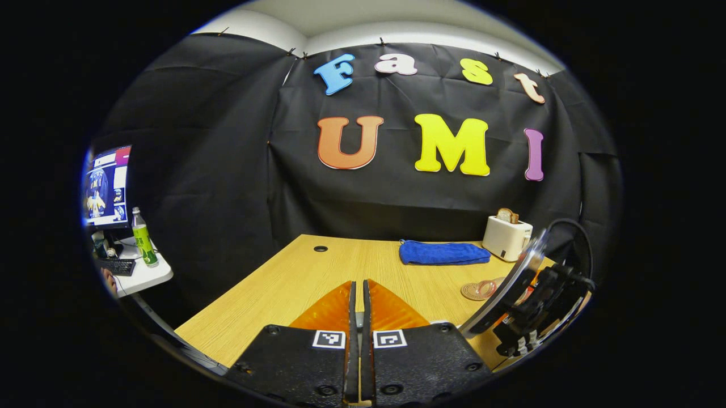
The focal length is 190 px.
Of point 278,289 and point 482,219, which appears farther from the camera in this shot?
point 482,219

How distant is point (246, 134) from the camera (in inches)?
26.42

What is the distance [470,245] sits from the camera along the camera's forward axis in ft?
2.041

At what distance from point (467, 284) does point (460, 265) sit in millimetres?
133

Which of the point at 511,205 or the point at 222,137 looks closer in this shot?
the point at 222,137

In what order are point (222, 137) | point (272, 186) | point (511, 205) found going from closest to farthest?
point (222, 137) → point (511, 205) → point (272, 186)

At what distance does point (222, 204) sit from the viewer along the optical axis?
0.615m

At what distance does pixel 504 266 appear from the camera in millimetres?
478

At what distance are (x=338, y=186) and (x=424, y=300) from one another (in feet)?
1.976

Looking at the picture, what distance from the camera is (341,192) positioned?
0.775 meters

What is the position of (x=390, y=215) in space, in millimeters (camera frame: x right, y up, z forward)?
(121, -39, 756)

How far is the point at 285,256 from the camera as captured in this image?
55.6cm

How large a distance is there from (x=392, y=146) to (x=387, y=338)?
30.57 inches

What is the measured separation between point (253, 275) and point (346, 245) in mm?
390

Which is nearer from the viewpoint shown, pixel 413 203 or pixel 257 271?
pixel 257 271

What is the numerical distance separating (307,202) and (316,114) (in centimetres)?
51.2

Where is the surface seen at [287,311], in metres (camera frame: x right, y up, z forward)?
(-0.148, -0.238, 0.285)

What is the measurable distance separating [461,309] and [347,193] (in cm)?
64.2

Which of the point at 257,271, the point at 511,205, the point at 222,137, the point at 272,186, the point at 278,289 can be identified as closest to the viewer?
the point at 278,289

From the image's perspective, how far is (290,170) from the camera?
2.673 feet

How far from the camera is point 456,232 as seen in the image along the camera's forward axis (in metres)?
0.718

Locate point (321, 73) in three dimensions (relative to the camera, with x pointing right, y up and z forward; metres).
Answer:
(-0.238, 0.896, 0.774)

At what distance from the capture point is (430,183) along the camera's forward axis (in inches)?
27.90
